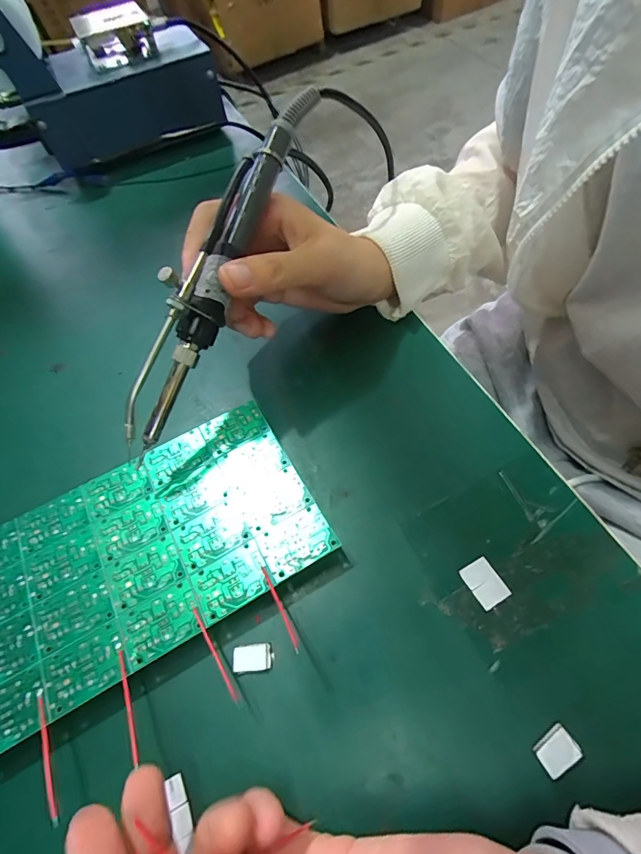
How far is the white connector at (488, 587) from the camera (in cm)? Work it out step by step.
Edge pixels: (470, 563), (500, 604)
True size across the view ≈ 2.3 cm
Apparent size = √((500 - 470)² + (604 - 563)²) = 51 px
Focal length ≈ 420 px
Depth = focal length · true size / apparent size = 420 · 2.3 / 51 = 18.9 cm
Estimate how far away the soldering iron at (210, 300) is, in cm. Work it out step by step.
Edge pixels: (290, 105), (142, 455)
True size across the view ≈ 18.3 cm
Apparent size = √((290 - 142)² + (455 - 105)²) = 380 px
Depth = focal length · true size / apparent size = 420 · 18.3 / 380 = 20.2 cm
